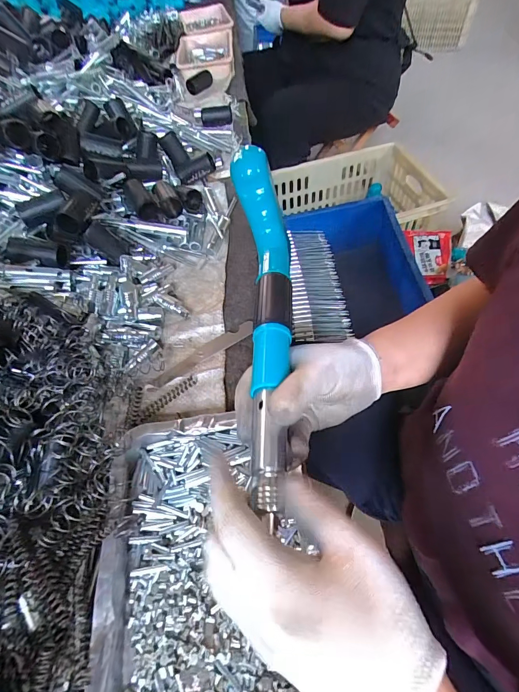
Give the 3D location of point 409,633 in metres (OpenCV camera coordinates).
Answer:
(0.070, 0.134, 0.168)

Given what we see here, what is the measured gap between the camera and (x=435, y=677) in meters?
0.161

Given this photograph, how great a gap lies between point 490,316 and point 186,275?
0.388 m

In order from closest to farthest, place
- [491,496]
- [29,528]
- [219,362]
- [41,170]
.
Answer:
1. [491,496]
2. [29,528]
3. [219,362]
4. [41,170]

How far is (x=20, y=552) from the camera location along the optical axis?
0.302 meters

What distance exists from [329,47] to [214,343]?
101.7cm

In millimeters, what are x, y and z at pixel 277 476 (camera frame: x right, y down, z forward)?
(11, 81, 224)

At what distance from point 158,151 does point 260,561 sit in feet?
2.160

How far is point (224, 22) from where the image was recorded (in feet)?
3.146

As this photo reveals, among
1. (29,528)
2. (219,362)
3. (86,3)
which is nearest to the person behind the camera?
(29,528)

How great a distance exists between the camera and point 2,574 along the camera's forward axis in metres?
0.293

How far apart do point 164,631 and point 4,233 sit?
51.5 cm

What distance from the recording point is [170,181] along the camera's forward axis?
0.606 metres

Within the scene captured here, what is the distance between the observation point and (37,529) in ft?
1.028

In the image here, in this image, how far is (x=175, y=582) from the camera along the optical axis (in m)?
0.318

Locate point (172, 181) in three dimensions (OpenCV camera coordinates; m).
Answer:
(-0.147, -0.279, 0.602)

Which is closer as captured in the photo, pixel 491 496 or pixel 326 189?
pixel 491 496

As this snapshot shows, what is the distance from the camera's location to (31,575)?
0.299m

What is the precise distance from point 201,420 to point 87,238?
303 mm

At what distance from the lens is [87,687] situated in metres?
0.260

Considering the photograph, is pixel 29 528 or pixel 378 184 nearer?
pixel 29 528

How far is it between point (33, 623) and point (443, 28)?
2723 millimetres

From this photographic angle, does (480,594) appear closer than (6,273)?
Yes
